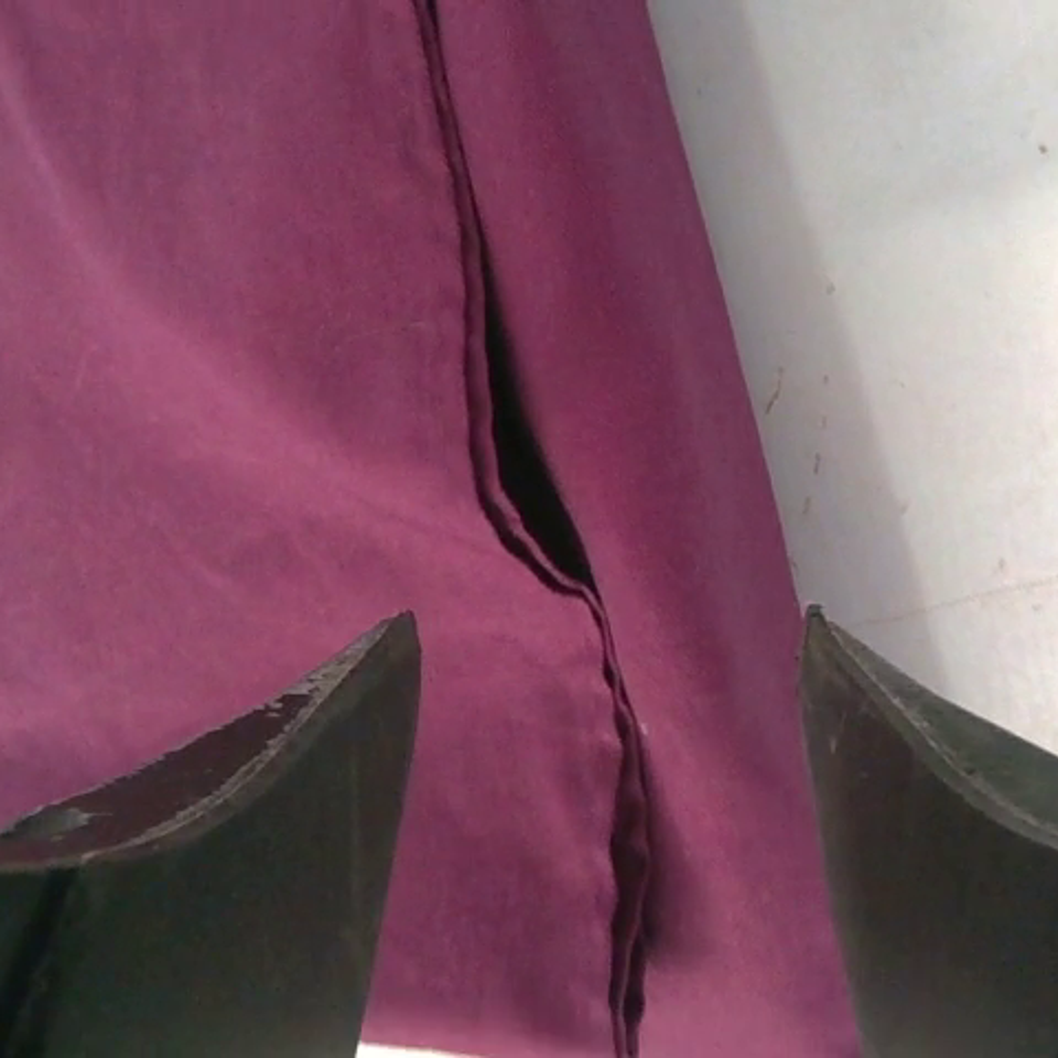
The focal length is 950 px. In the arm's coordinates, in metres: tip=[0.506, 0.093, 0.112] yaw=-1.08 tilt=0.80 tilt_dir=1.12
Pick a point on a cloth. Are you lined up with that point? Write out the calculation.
Cloth: at (157, 270)
Going straight down, the gripper lands at: (686, 587)
Error right in the image: about -0.131 m
Error up in the image: about 0.054 m
Image right, in the arm's axes = (cos(yaw), sin(yaw)) = (cos(-1.08), sin(-1.08)) = (0.471, -0.882)
Image up, in the arm's axes = (-sin(yaw), cos(yaw)) = (0.882, 0.471)
Move = error right * image right + error up * image up = -0.131 * (0.471, -0.882) + 0.054 * (0.882, 0.471) = (-0.014, 0.141) m
Target = tip + move = (0.506, 0.093) + (-0.014, 0.141) = (0.492, 0.234) m
Length of the move = sqrt((-0.014)^2 + 0.141^2) = 0.142 m
Lined up (within 0.02 m)? 0.142 >= 0.02, so no
